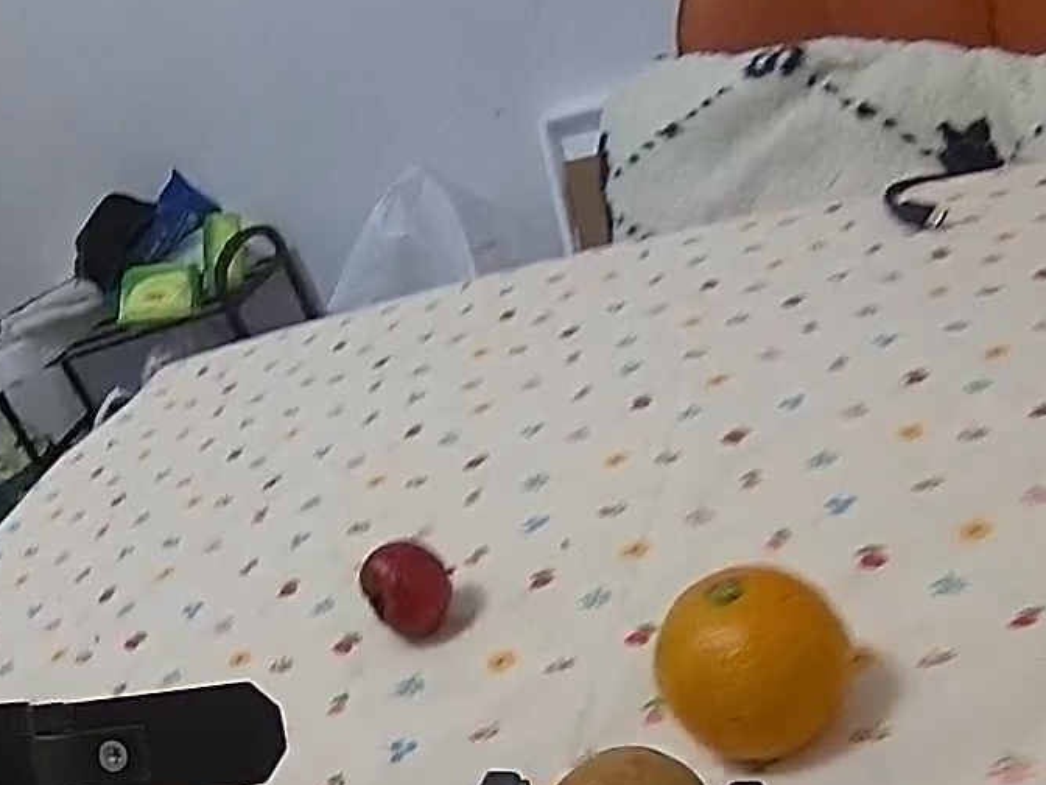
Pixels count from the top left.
<question>With the least rotation, the arm should get the small orange fruit at (751, 661) off the edge of the image. Should the camera yaw right or left?</question>
<answer>Left.</answer>
<question>Should a centred tool travel towards or away from the left side of the frame to grab the small orange fruit at (751, 661)?</question>
<answer>Away from.</answer>
